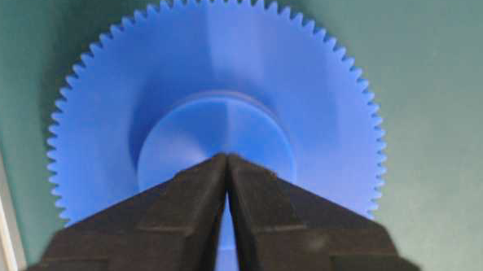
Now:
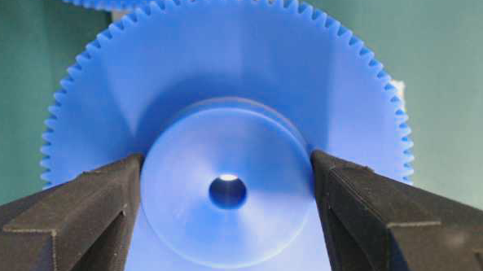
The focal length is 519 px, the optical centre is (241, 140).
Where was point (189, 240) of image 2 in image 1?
out of view
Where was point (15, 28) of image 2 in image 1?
out of view
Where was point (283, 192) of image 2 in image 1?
out of view
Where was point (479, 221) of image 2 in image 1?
on the gripper
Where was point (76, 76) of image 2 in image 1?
moved
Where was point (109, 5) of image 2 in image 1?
out of view
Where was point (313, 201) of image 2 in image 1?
moved
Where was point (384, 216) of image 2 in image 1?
on the gripper
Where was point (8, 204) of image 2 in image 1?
on the gripper
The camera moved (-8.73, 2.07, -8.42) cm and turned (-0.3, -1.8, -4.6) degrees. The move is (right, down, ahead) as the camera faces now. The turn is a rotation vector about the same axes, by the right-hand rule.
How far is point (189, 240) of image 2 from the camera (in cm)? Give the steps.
Match in image 1: out of view, so can't triangulate
Depth ~ 16.4 cm
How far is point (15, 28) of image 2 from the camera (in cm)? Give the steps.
Match in image 1: out of view, so can't triangulate
Depth ~ 28.8 cm
